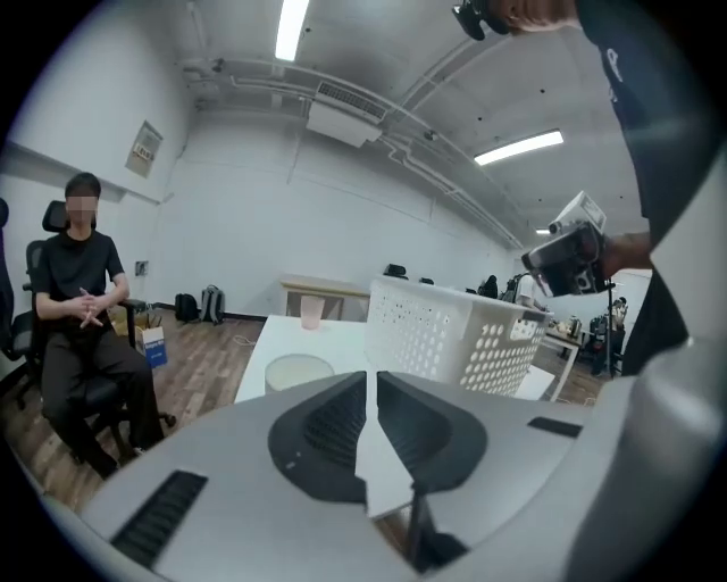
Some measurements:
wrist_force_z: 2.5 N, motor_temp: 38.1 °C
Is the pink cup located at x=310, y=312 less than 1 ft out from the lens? no
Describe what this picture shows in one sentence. A wide-angle gripper view of a white-walled room shows a white table with cups and a perforated basket, a person on an office chair to the left, and another person's arm holding a device on the right.
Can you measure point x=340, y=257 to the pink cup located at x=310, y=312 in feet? 7.3 ft
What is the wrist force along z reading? 2.5 N
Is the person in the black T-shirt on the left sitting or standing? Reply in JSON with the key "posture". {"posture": "sitting"}
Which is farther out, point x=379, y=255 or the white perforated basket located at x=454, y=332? point x=379, y=255
